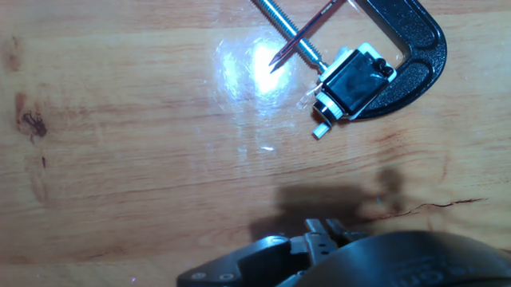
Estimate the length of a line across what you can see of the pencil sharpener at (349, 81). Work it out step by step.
True size ~ 7.7 cm
Edges: (319, 113), (377, 53)
Size in the image = sqrt((377 - 319)**2 + (113 - 53)**2) = 83 px
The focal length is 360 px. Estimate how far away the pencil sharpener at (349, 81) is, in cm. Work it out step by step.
Depth = focal length * true size / size in the image = 360 * 7.7 / 83 = 33.4 cm
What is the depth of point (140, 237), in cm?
44.3
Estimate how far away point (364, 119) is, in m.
0.42
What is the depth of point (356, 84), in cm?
34.2
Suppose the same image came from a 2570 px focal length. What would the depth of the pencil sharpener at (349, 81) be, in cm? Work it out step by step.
Depth = focal length * true size / size in the image = 2570 * 7.7 / 83 = 238.4 cm
